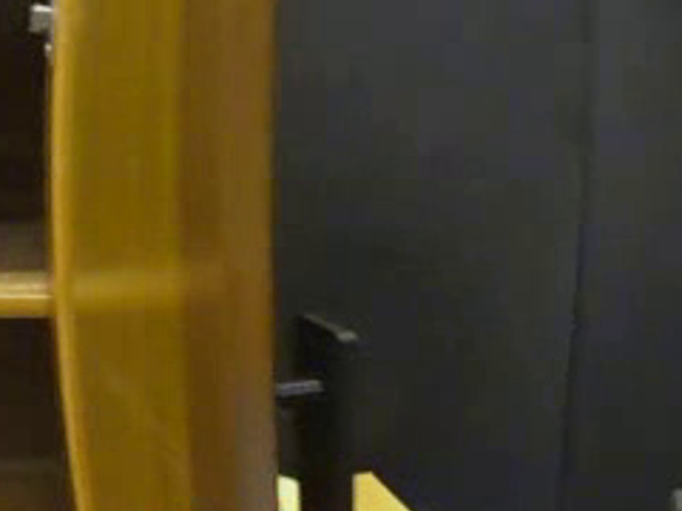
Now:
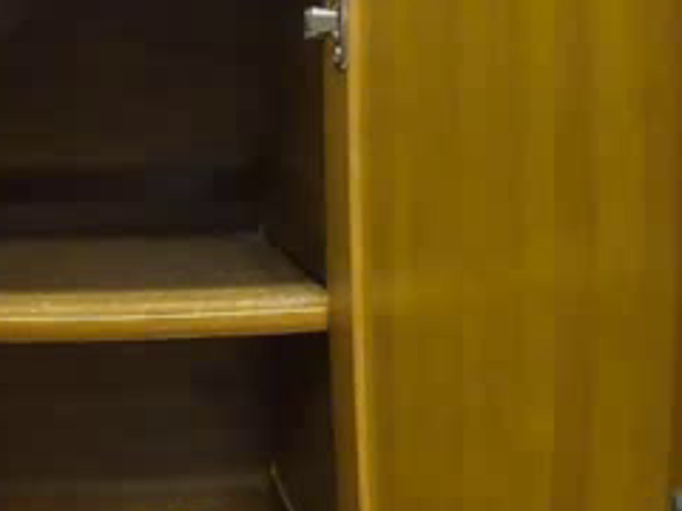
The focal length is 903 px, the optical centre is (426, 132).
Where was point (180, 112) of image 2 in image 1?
out of view
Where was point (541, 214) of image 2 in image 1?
[135, 213]
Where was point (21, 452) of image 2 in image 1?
out of view
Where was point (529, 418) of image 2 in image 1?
[142, 415]
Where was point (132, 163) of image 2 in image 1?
out of view
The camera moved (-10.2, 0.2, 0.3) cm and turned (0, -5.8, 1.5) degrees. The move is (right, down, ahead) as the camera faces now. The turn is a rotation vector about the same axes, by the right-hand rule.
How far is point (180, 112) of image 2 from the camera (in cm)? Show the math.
Same point in image 1: out of view, so can't triangulate
Estimated depth ≈ 79.1 cm
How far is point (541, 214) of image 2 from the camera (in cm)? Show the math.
Same point in image 1: (135, 213)
Lens distortion: too large to triangulate
Estimated depth ≈ 29.0 cm
